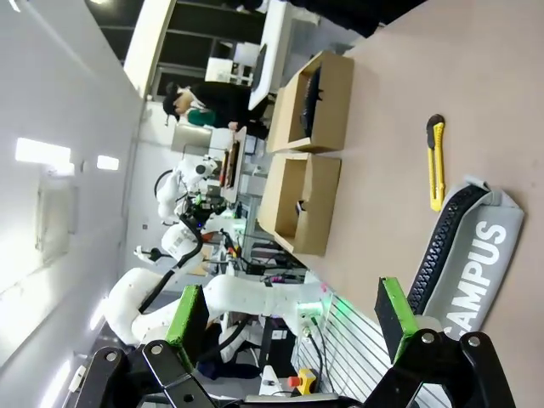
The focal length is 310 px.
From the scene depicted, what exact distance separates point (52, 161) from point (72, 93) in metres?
0.740

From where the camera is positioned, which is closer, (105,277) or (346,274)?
(346,274)

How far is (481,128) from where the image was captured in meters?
0.330

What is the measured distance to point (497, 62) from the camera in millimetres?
293

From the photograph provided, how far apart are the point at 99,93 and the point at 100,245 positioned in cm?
215.9

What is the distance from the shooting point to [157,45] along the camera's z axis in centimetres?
528.9

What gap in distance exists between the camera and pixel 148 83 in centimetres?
542.0

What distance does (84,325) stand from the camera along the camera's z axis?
3417 millimetres

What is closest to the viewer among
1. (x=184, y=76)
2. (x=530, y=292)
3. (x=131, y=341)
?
(x=530, y=292)

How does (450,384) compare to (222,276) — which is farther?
(222,276)

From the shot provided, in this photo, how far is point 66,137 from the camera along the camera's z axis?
2623 mm

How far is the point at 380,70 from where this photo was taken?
1.919 feet

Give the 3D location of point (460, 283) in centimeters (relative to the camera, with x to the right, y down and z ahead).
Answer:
(21.0, 8.1, 29.6)

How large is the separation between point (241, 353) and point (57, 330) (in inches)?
82.37

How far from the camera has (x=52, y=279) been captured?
8.313 ft

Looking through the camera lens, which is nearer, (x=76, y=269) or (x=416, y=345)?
(x=416, y=345)

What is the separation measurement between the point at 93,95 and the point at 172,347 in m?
3.899

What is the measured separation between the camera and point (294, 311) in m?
0.986

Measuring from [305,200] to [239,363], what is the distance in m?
2.895

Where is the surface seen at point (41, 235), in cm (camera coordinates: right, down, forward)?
(-213.2, 22.0, 229.3)

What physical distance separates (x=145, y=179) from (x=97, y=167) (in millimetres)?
1982

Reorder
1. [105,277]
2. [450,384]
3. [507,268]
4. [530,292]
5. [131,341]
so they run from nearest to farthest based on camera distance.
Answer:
[450,384] → [530,292] → [507,268] → [131,341] → [105,277]

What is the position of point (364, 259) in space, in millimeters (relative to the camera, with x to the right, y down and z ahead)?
(179, 94, 580)
